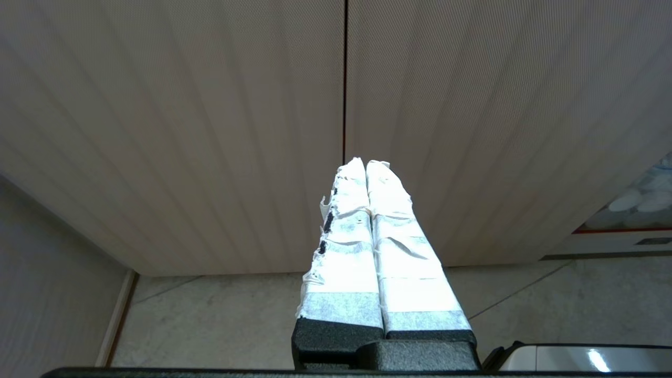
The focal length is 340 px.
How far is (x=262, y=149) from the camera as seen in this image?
39.4 centimetres

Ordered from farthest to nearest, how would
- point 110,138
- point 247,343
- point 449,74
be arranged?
point 247,343
point 110,138
point 449,74

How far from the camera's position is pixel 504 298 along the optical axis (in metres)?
0.746

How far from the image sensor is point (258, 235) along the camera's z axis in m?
0.575

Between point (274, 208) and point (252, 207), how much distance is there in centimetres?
3.3

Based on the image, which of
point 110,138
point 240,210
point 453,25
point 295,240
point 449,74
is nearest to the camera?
point 453,25

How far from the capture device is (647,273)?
77.6 cm

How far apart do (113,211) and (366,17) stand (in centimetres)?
45.2

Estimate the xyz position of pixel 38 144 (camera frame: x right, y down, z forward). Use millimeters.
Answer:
(-336, -57, 378)

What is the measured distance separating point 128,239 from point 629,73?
0.709 m

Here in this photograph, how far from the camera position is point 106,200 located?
1.556 ft

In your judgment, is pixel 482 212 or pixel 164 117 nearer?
pixel 164 117

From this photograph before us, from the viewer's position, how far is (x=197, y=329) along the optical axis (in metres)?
0.710

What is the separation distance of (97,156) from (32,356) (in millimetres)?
365

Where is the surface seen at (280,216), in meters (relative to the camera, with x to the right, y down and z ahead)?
(-0.088, 0.033, 0.524)

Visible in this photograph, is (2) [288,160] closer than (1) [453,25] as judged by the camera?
No

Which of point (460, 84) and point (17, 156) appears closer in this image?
point (460, 84)

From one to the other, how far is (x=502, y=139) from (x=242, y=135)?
299 mm

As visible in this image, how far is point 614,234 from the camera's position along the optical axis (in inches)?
27.73

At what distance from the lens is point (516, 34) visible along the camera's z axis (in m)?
0.287

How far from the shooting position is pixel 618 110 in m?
0.368

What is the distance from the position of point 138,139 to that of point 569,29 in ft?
1.422

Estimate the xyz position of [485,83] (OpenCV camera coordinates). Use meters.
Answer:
(0.144, -0.108, 0.329)
